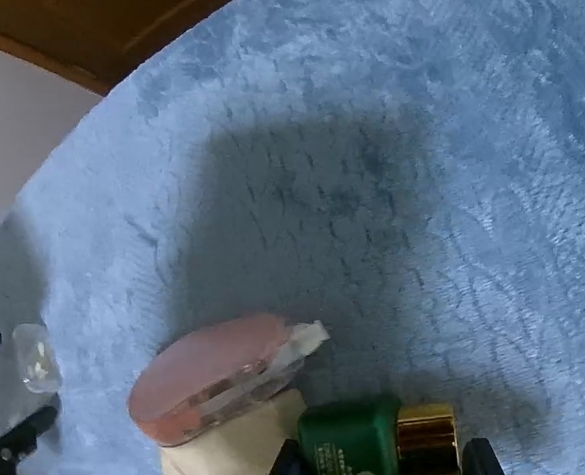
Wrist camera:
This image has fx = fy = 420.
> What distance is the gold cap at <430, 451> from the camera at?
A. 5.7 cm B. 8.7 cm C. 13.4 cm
B. 8.7 cm
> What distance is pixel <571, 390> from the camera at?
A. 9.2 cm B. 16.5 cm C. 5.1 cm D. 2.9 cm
A. 9.2 cm
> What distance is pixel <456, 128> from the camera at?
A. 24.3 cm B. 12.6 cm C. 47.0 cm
B. 12.6 cm
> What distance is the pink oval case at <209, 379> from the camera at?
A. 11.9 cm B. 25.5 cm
A. 11.9 cm
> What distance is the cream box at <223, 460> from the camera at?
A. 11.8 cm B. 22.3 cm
A. 11.8 cm
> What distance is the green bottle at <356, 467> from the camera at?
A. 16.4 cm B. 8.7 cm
B. 8.7 cm
